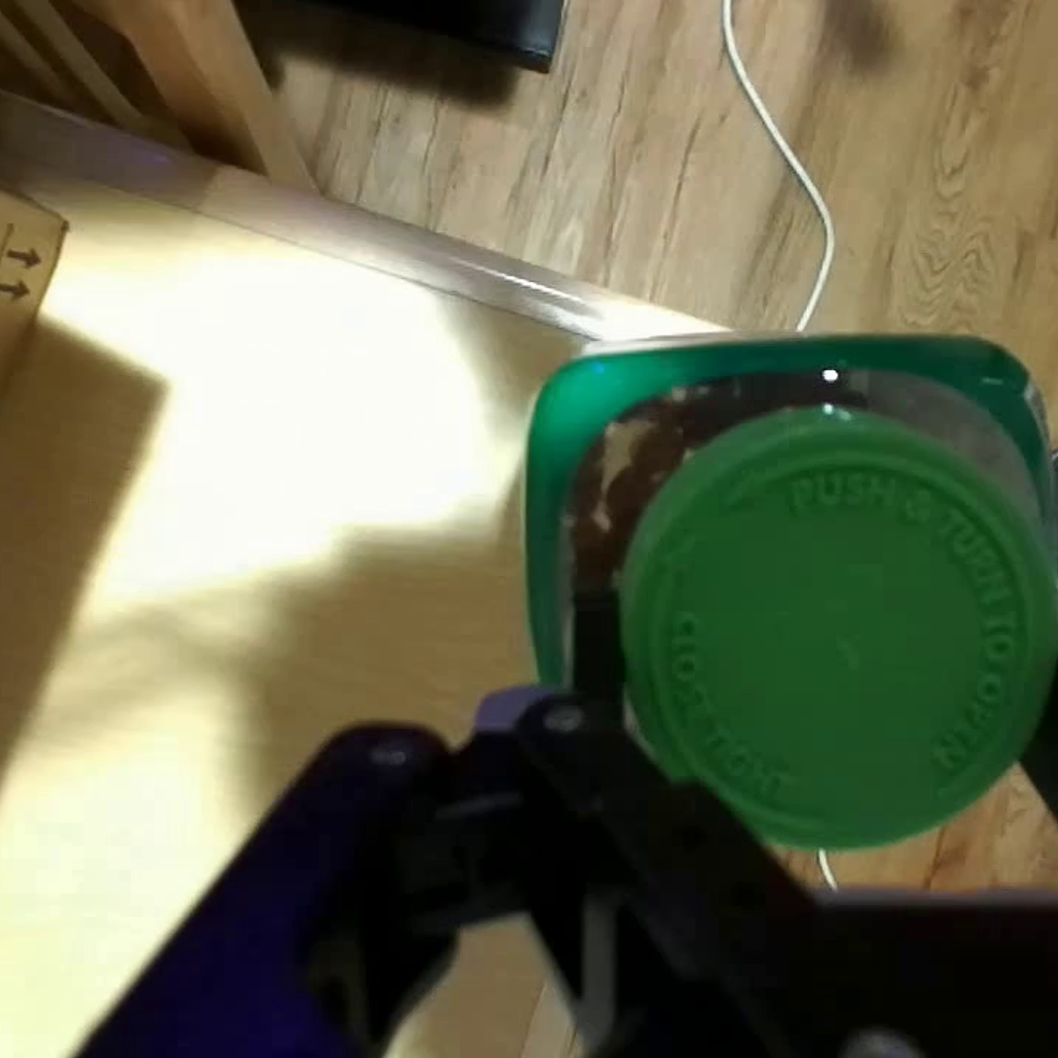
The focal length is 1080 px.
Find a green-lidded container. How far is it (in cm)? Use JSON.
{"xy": [794, 482], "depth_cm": 13.7}
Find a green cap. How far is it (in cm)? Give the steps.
Pixel: (839, 582)
Endpoints: (652, 504), (1020, 752)
Span in pixels = √((1020 − 652)² + (752 − 504)²) = 444 px
Physical span ≈ 5.9 cm
Distance from the camera = focal length × physical span ÷ span in pixels = 1080 × 5.9 ÷ 444 = 14.4 cm
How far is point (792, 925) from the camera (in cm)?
8.3
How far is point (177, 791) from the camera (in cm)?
50.5
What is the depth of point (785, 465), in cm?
13.6
